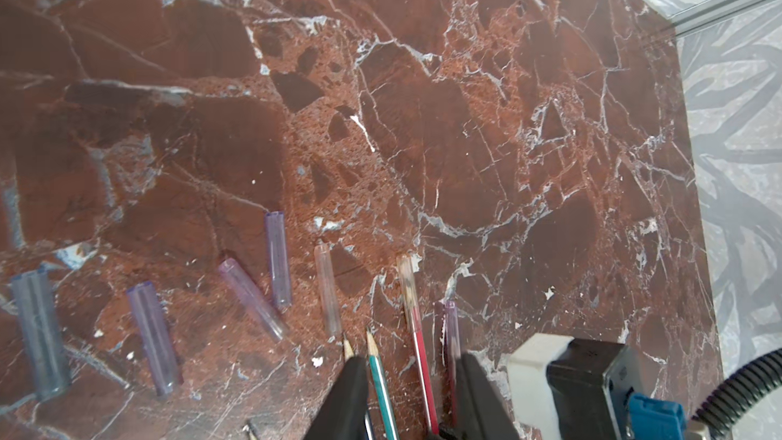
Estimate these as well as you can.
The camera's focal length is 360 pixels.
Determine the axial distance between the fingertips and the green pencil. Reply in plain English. Projected onto the approach axis, the distance from the fingertips to the green pencil comes to 8.8 cm.
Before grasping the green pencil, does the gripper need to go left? Yes.
